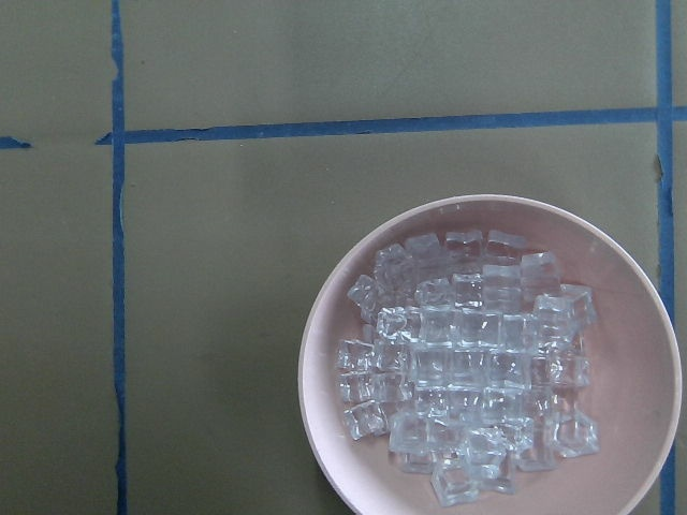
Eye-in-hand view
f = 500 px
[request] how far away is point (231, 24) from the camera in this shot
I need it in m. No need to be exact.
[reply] 0.38
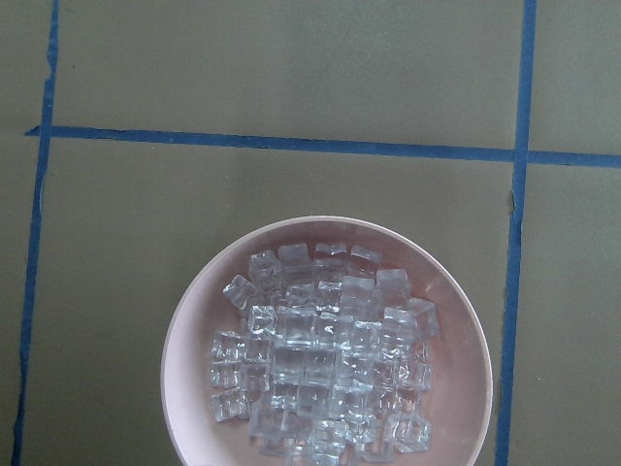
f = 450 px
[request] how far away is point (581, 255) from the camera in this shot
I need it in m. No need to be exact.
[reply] 0.36
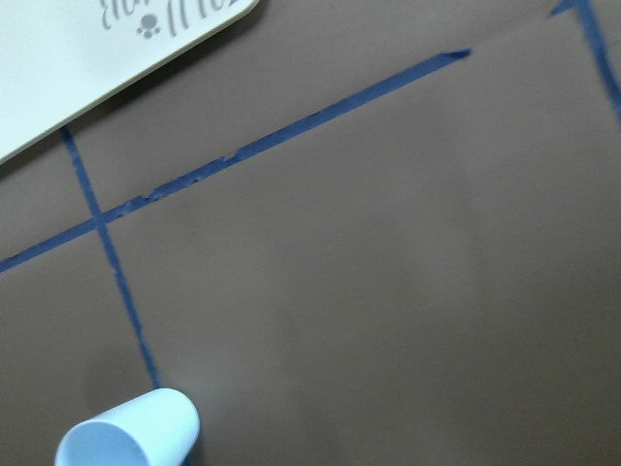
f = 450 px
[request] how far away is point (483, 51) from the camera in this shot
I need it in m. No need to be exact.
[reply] 0.31
